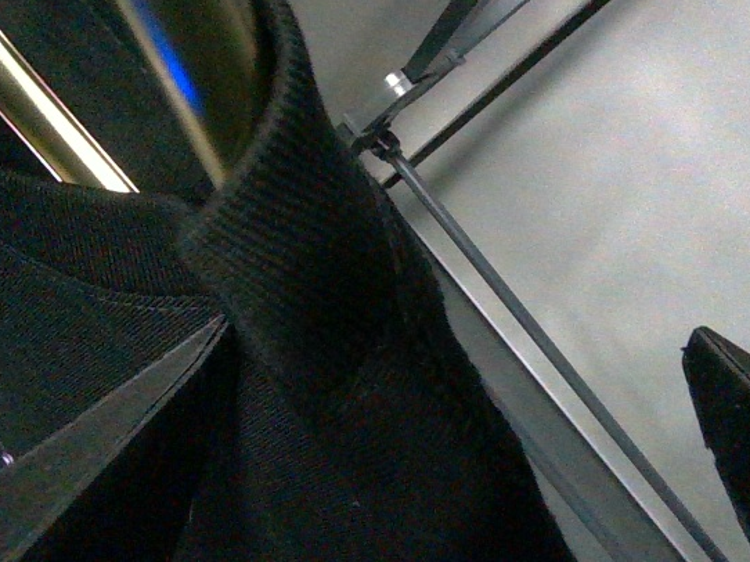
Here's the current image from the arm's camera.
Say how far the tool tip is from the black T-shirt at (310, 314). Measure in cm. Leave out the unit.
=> 4.0
